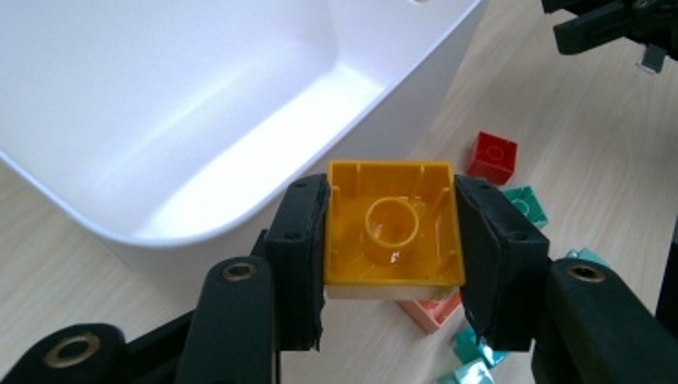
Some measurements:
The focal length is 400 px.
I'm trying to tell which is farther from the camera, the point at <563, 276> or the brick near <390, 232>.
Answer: The brick near <390, 232>.
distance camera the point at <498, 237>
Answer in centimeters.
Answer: Roughly 7.4 cm.
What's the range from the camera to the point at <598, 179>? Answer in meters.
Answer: Roughly 0.328 m.
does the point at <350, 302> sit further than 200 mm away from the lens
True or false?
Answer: True.
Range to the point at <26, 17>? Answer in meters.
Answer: Roughly 0.201 m.
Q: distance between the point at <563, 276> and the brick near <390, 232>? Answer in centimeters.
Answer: Roughly 4.3 cm.
